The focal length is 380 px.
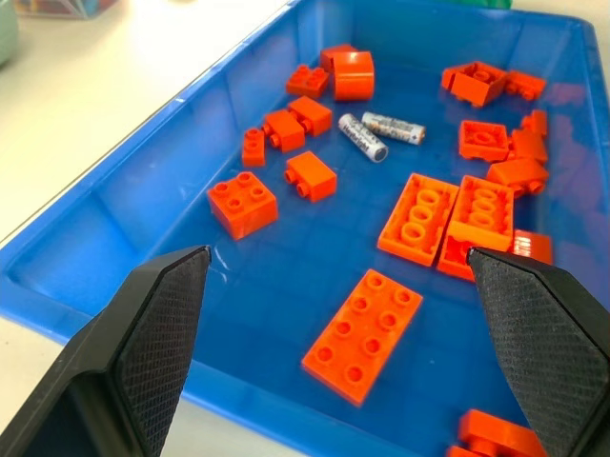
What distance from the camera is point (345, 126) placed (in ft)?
0.882

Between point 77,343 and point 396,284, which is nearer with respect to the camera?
point 77,343

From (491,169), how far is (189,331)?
0.214m

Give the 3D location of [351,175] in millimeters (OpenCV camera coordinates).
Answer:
(30, -38, 250)

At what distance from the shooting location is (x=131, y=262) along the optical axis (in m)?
0.198

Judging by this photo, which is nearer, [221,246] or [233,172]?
[221,246]

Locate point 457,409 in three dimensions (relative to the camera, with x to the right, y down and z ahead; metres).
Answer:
(0.064, 0.075, 0.155)

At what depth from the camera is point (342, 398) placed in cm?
16.0

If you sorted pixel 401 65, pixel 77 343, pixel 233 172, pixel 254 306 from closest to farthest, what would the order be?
1. pixel 77 343
2. pixel 254 306
3. pixel 233 172
4. pixel 401 65

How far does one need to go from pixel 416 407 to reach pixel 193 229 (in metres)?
0.151

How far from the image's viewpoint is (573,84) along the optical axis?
9.34 inches

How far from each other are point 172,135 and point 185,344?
151mm

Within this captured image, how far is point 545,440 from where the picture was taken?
0.069 meters

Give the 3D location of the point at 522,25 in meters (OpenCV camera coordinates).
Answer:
(0.173, -0.167, 0.291)

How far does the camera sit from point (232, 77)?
240mm

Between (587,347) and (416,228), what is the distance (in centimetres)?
14.9

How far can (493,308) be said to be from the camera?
0.293 feet

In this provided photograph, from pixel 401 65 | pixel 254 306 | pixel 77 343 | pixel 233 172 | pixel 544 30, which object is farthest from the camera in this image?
pixel 401 65

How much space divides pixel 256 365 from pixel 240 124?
167 millimetres

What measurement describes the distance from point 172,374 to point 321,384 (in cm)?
10.3

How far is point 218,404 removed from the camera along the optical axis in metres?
0.110

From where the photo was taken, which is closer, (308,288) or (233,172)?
(308,288)

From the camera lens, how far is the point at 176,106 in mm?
202
